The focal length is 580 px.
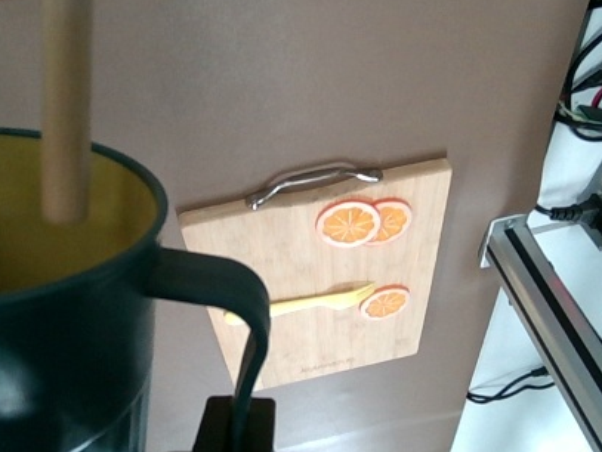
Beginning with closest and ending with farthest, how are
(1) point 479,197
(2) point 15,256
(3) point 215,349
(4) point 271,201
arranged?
(2) point 15,256
(4) point 271,201
(1) point 479,197
(3) point 215,349

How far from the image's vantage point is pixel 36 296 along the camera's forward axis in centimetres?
9.3

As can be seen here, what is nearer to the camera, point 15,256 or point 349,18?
point 15,256

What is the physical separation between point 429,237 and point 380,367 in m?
0.285

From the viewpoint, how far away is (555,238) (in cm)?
65.3

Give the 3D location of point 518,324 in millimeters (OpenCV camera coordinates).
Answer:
(296, 135, 792)

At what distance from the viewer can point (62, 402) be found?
0.343ft

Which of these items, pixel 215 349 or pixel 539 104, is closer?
pixel 539 104

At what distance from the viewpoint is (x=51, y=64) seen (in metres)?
0.141

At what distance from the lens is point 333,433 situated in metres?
0.926

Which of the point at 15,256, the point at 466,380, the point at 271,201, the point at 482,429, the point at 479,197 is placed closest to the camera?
the point at 15,256

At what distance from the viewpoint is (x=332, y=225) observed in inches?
20.06

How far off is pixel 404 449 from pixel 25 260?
103.2 centimetres

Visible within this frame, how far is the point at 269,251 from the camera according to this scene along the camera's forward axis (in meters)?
0.523

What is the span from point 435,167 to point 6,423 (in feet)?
1.457

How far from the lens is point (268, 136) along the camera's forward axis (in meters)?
0.446

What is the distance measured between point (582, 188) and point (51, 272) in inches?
22.40

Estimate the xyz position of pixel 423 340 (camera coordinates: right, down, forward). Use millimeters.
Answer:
(160, 150, 756)

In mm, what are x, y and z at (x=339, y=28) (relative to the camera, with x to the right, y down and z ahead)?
(26, -134, 392)

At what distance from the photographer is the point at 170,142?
0.429 metres

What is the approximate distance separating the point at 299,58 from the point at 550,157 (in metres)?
0.285

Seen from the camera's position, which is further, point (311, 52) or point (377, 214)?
point (377, 214)

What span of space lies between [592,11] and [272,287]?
1.164 feet
